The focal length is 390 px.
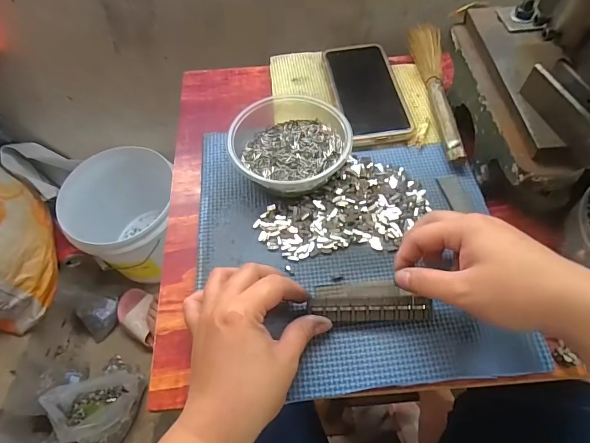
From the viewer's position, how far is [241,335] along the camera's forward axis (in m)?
0.251

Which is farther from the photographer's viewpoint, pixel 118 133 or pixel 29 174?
pixel 118 133

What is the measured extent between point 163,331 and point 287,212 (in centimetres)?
15.1

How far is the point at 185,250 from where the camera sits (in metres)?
0.369

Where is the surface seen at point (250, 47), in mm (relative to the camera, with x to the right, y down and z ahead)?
(-78, -306, 686)

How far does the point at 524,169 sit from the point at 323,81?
258 mm

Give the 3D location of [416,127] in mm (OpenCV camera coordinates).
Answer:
(131, -101, 421)

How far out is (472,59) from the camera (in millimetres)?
392

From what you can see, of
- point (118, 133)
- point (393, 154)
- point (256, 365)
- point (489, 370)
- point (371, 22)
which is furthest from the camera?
point (118, 133)

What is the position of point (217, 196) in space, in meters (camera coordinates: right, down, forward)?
(-0.077, -0.025, 0.390)

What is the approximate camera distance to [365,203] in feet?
1.205

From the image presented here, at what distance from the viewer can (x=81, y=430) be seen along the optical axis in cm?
74.2

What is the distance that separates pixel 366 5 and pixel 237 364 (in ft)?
1.900

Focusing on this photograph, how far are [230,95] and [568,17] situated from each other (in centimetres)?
34.6

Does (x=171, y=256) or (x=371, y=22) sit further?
(x=371, y=22)

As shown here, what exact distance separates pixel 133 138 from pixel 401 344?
35.83 inches

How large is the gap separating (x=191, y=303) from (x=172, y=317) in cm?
4.5

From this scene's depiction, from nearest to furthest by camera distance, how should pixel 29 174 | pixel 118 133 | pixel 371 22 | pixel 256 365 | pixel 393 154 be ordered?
pixel 256 365
pixel 393 154
pixel 371 22
pixel 29 174
pixel 118 133

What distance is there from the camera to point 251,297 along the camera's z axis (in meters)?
0.269

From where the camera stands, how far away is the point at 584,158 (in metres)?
0.300

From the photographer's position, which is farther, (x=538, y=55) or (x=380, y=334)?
(x=538, y=55)

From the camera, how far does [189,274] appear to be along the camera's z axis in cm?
35.8

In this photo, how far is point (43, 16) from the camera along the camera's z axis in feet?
2.261
